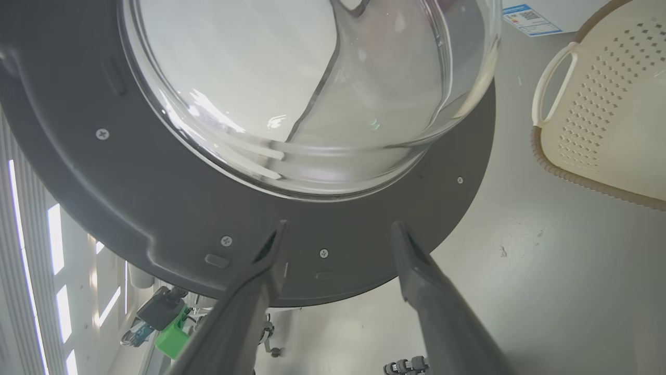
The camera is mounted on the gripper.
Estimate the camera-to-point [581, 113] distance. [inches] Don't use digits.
twelve inches

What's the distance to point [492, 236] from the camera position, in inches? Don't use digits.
twenty-one inches

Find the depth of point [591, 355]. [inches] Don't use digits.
thirteen inches

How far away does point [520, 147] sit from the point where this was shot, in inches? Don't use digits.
twenty inches

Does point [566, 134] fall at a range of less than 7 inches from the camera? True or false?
false

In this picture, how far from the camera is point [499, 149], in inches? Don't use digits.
twenty-two inches

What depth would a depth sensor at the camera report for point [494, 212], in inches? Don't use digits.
twenty-two inches

